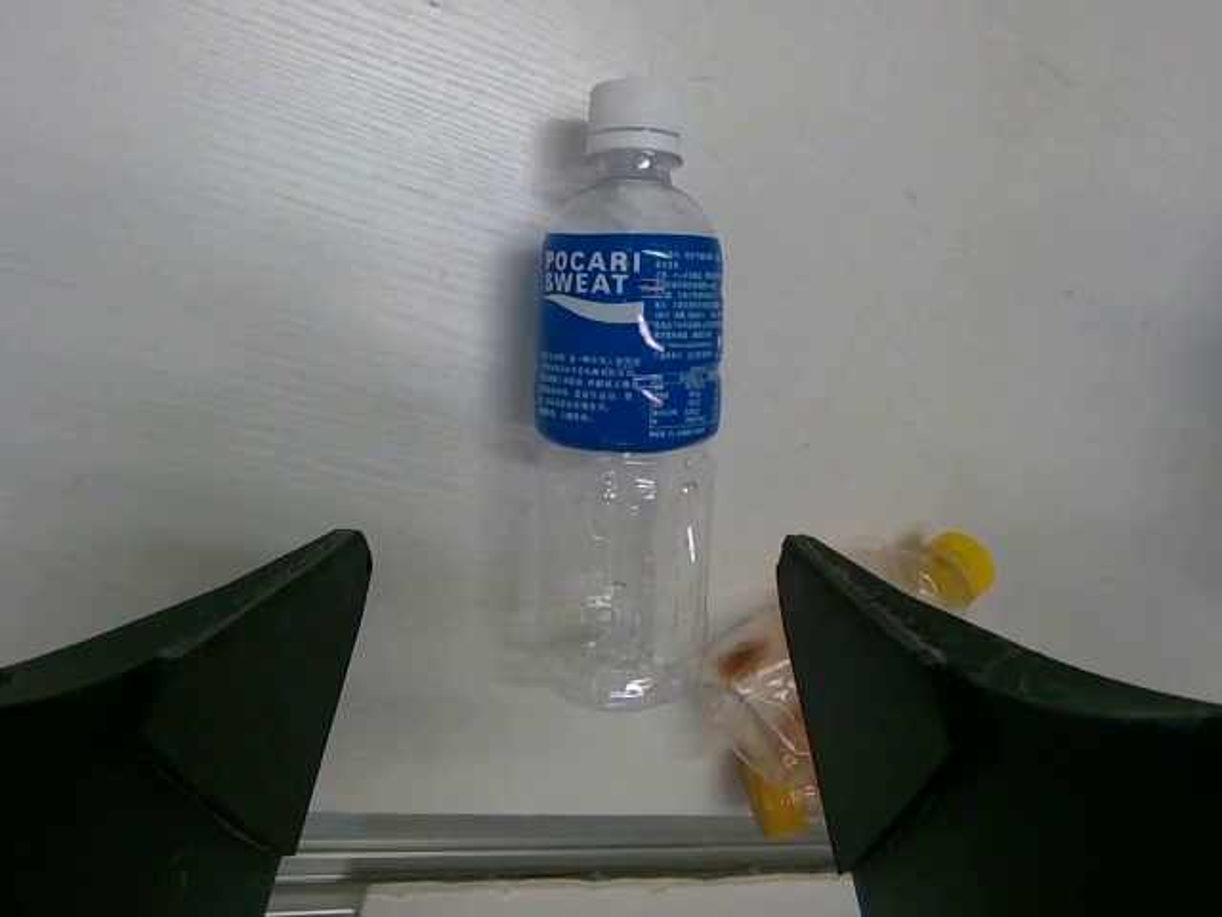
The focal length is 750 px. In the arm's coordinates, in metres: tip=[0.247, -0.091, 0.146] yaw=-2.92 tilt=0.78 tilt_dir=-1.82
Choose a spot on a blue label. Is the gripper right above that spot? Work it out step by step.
Blue label: pixel (631, 323)
Where the gripper would land: (433, 440)
Gap right in the image ≈ 0.049 m
Gap up in the image ≈ 0.041 m
Image right, in the arm's axes = (cos(yaw), sin(yaw)) = (cos(-2.92), sin(-2.92)) = (-0.976, -0.220)
Image up, in the arm's axes = (-sin(yaw), cos(yaw)) = (0.220, -0.976)
Move = gap right × image right + gap up × image up = 0.049 × (-0.976, -0.220) + 0.041 × (0.220, -0.976) = (-0.039, -0.051) m
Target = tip + move = (0.247, -0.091) + (-0.039, -0.051) = (0.208, -0.142) m
Length of the move = √((-0.039)² + (-0.051)²) = 0.064 m
Lined up (within 0.02 m)? 0.064 ≥ 0.02, so no
